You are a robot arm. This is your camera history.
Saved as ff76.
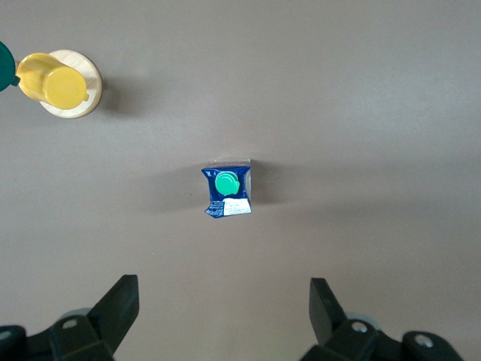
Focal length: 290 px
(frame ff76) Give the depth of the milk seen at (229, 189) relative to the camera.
0.406 m

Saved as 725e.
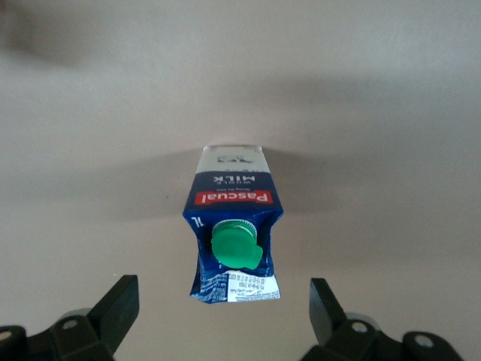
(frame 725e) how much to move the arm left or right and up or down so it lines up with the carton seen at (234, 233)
Right by 0.005 m, up by 0.027 m

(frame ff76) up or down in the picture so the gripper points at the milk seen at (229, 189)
Up

